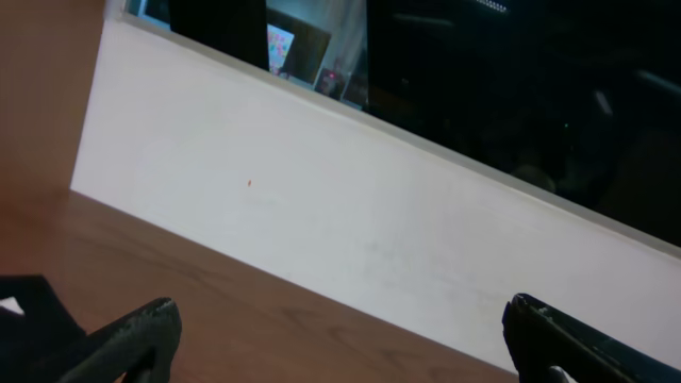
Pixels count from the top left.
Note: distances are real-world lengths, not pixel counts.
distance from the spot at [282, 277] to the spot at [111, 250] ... 31.6 cm
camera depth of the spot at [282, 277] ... 73.0 cm
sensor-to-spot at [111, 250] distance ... 59.6 cm
